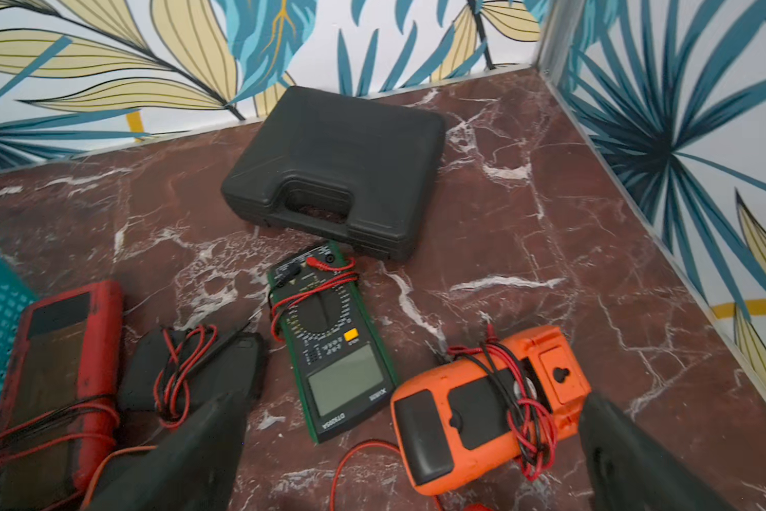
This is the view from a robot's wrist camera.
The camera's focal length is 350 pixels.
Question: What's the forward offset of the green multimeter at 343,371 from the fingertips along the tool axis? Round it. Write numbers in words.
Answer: sixteen centimetres

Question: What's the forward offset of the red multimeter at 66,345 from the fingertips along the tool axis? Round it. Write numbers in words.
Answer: eighteen centimetres

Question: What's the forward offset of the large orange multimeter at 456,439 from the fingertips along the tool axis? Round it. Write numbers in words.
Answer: eleven centimetres

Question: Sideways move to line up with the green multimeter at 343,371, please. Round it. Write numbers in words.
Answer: six centimetres left

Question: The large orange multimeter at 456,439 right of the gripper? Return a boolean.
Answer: true

